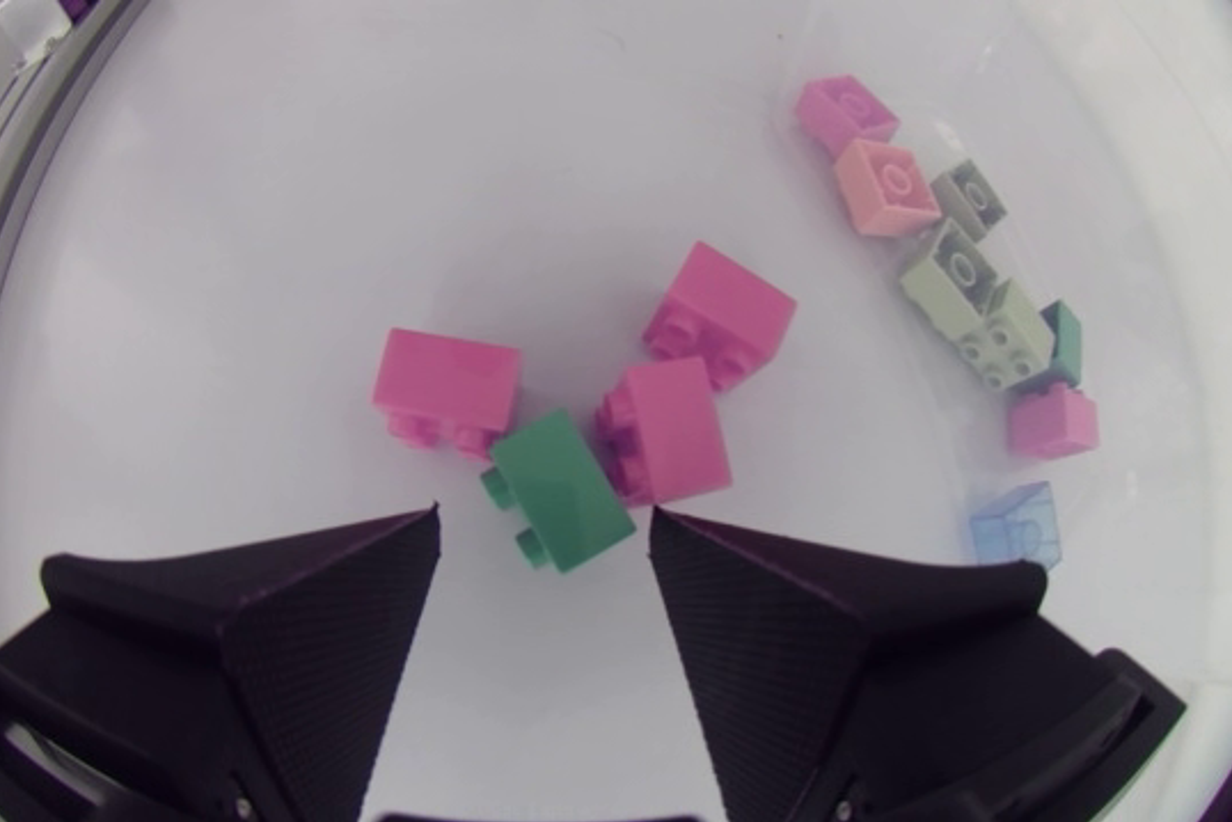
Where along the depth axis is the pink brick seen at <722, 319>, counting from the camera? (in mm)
123
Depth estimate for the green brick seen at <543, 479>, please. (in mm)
109
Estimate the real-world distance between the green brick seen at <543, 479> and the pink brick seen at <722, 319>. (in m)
0.058
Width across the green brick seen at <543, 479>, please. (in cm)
1.9
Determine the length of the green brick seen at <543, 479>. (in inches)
1.2
